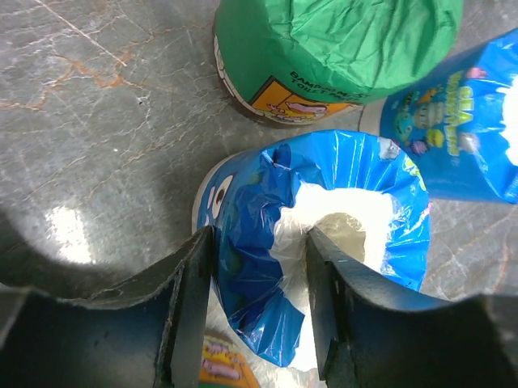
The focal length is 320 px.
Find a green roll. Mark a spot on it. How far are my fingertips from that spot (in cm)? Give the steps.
Where the fingertips would meet: pixel (260, 234), depth: about 14.9 cm
Green roll: pixel (299, 61), depth: about 13.7 cm
Ahead = object depth - fingertip depth = 13.7 - 14.9 = -1.2 cm
Right of the fingertips: about 1.7 cm
Down from the fingertips: about -7.7 cm
Total distance = sqrt(ahead^2 + right^2 + down^2) = sqrt((-1.2)^2 + 1.7^2 + (-7.7)^2) = 8.0 cm
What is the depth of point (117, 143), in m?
0.211
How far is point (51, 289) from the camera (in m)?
0.200
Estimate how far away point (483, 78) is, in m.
0.182
